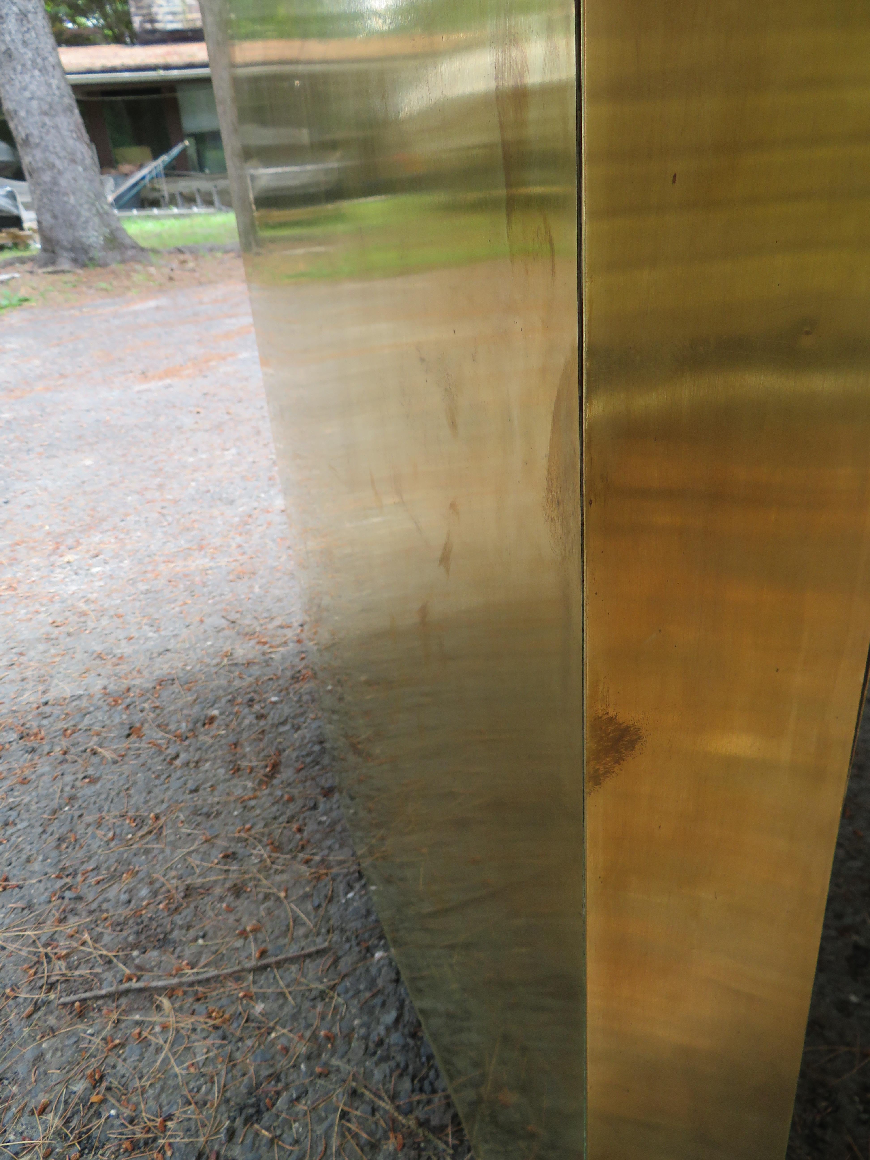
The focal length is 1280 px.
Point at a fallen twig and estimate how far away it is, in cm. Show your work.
Pixel: (193, 976)
Edge pixels: (58, 1001), (329, 948)
Apparent span = sqrt((329 - 58)^2 + (1001 - 948)^2) = 276 px
Actual span ≈ 39.0 cm
Depth = focal length * actual span / apparent span = 1280 * 39.0 / 276 = 180.9 cm
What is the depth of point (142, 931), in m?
1.935
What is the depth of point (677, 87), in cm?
71.2
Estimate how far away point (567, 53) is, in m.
0.712
